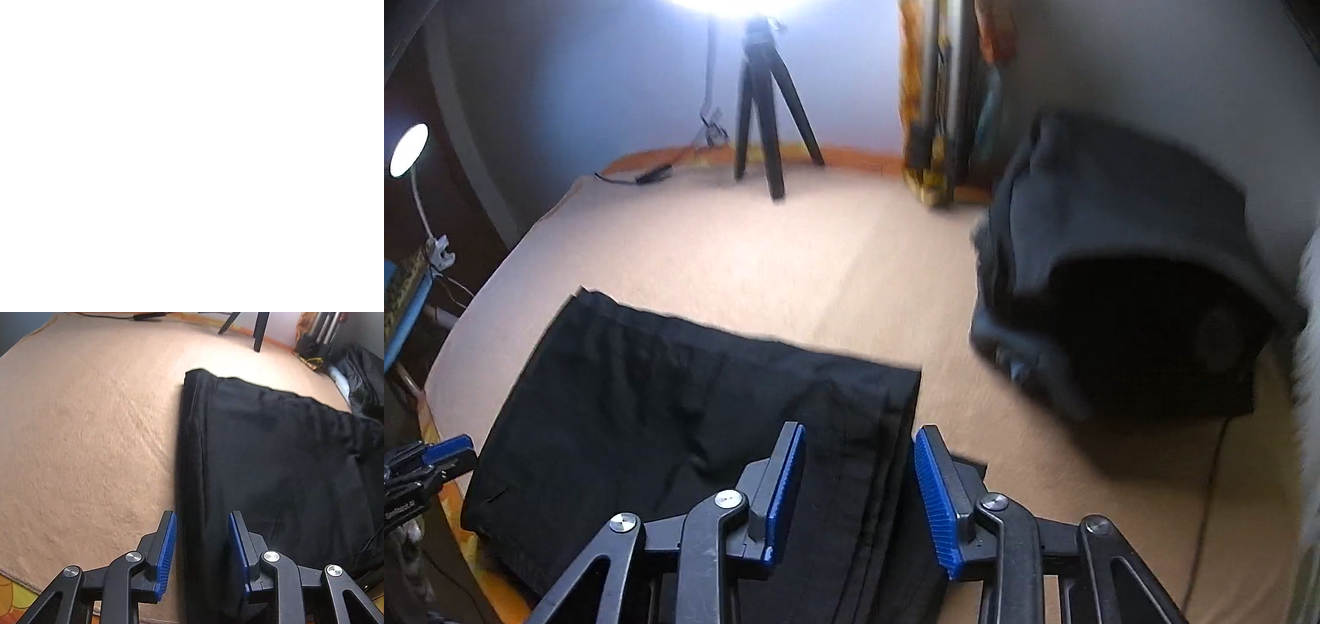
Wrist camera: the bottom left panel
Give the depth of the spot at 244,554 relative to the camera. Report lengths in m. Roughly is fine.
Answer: 0.08 m.
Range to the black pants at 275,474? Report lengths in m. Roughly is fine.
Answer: 0.17 m.
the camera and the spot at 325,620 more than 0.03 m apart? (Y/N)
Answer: Y.
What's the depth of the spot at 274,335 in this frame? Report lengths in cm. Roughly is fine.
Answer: 44 cm.
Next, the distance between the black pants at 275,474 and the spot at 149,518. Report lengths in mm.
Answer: 108 mm.
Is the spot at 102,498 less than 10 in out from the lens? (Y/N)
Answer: Y.
